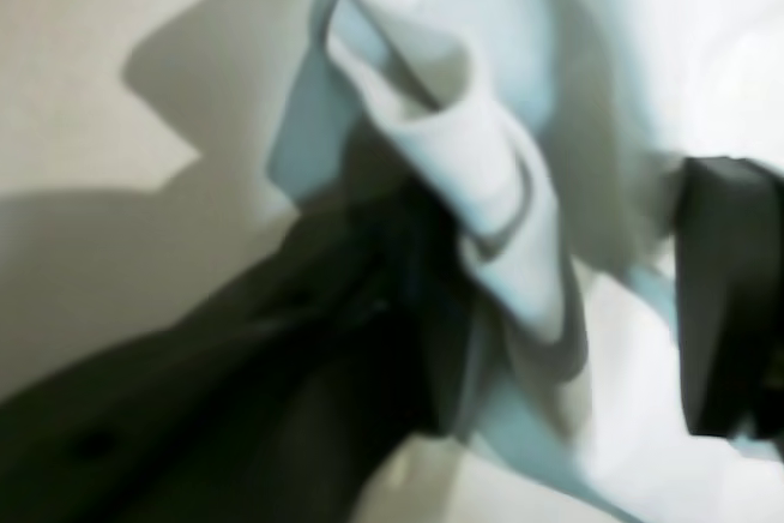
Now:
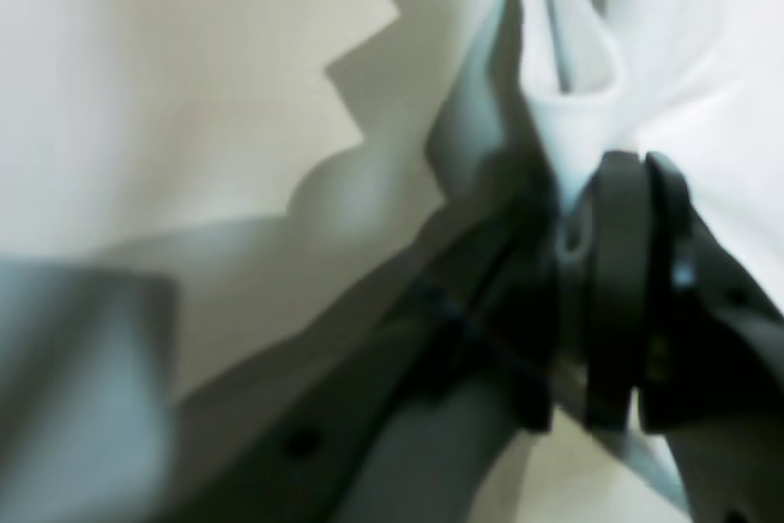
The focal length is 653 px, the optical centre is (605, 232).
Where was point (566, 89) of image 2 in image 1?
moved
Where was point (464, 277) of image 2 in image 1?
on the gripper
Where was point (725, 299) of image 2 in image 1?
on the gripper
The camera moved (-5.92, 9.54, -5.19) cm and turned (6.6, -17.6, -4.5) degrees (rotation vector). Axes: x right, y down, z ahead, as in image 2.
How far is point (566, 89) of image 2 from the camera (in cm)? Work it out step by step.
Match in image 1: it moved, so can't triangulate
Estimated depth ≈ 11.8 cm
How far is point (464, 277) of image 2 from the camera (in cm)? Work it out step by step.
Match in image 1: it moves with the camera, so can't triangulate
Estimated depth ≈ 9.0 cm
